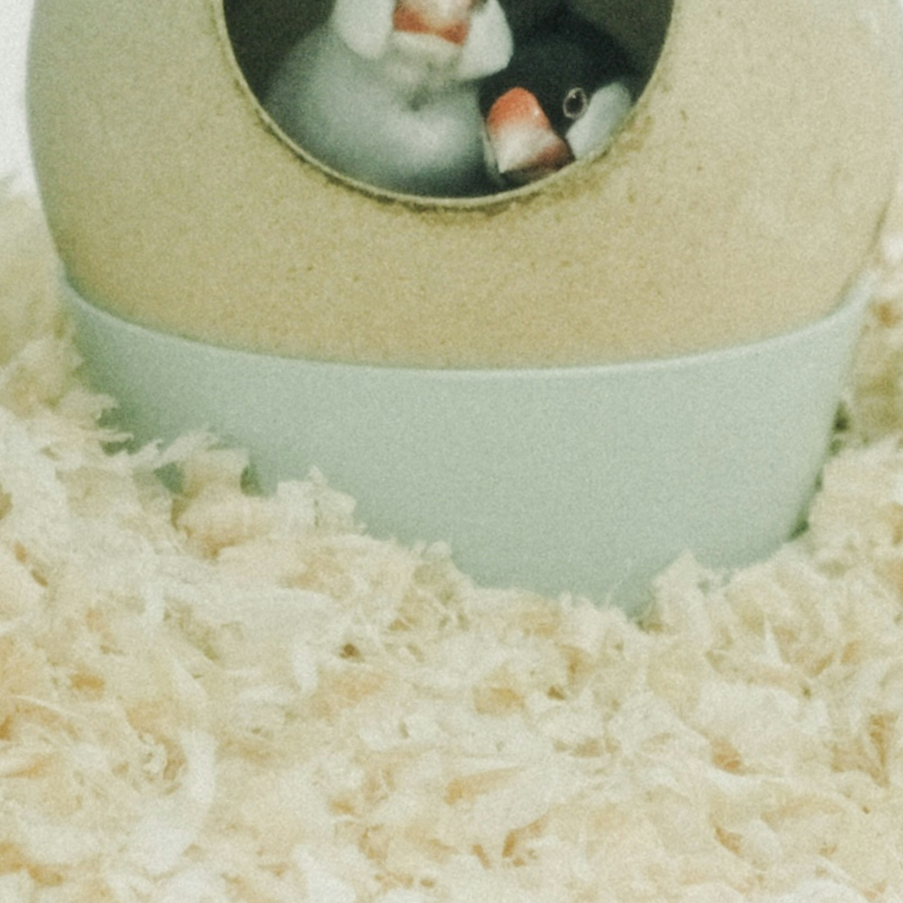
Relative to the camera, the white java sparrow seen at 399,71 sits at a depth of 17.6 inches.
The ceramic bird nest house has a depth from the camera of 16.3 inches.
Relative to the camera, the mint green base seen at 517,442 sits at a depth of 16.9 inches.
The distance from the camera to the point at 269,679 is 16.2 inches.
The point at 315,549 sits 16.9 inches from the camera.
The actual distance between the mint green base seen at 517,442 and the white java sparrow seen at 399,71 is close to 2.4 inches.
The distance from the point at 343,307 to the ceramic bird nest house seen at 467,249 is 0.8 inches.
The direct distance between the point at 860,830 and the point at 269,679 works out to 3.3 inches.
